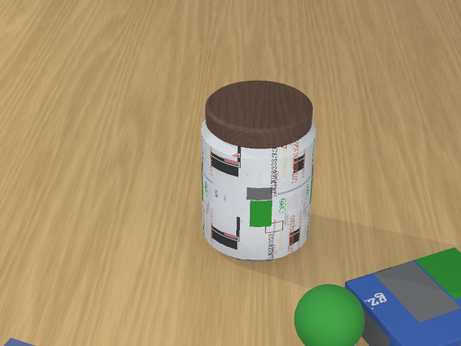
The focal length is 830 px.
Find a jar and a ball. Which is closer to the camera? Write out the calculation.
Jar: pixel (257, 169), depth ≈ 53.5 cm
Ball: pixel (329, 317), depth ≈ 48.3 cm
Compare the depths: 48.3 < 53.5
Answer: ball
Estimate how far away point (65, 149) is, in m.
0.71
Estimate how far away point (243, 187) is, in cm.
54.4
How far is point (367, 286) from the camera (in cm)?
51.9
